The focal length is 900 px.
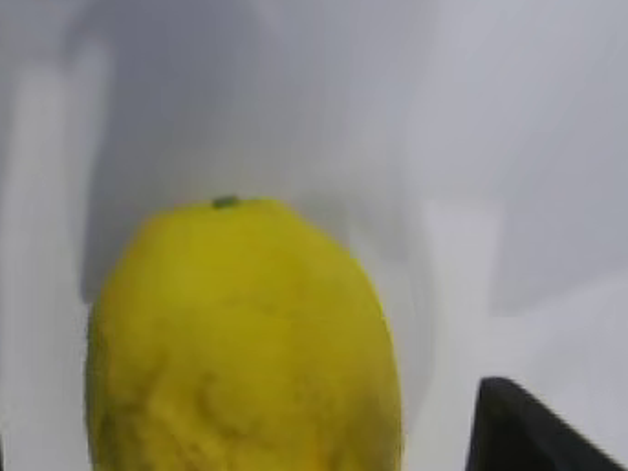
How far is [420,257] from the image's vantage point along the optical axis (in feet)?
0.519

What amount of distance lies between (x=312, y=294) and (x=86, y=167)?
0.164 ft

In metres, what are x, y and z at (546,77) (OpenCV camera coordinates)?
(0.039, -0.026, 0.156)

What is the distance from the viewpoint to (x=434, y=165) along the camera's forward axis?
0.515 ft

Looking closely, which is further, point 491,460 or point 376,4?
point 376,4

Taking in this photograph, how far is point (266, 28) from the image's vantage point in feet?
0.506

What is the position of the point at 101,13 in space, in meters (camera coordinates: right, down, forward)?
(-0.036, -0.038, 0.153)

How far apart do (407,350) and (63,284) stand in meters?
0.062

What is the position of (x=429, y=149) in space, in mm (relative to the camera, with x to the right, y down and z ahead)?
(20, -15, 157)

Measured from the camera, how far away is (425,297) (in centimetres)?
15.9

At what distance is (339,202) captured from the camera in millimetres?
157

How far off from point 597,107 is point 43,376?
10.7cm

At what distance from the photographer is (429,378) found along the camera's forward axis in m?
0.160

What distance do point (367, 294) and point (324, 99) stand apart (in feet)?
0.115

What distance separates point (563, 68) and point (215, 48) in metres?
0.059

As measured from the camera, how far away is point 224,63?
154mm

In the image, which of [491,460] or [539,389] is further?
[539,389]

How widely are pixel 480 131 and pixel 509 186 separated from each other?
0.011 m

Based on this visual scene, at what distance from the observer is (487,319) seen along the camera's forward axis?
0.159 meters

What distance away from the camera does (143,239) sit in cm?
14.3
